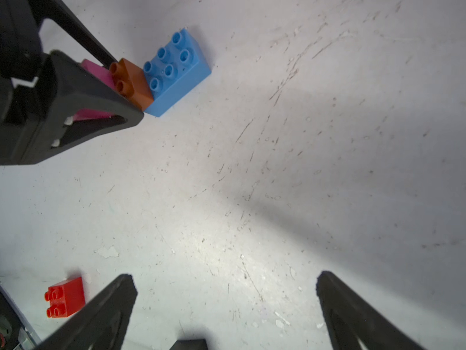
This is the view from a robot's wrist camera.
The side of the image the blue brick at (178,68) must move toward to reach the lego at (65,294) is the left.
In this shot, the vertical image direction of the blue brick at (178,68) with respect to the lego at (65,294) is up.
